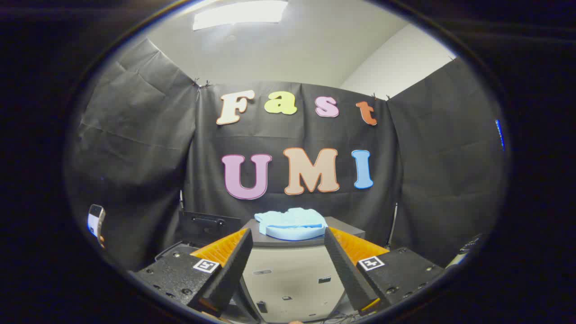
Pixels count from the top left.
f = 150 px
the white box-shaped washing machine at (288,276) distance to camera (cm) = 30.3
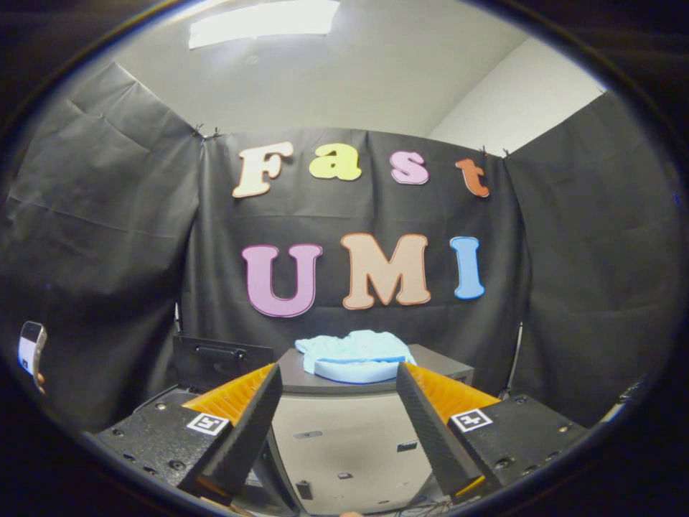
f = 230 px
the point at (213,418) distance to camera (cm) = 6.1
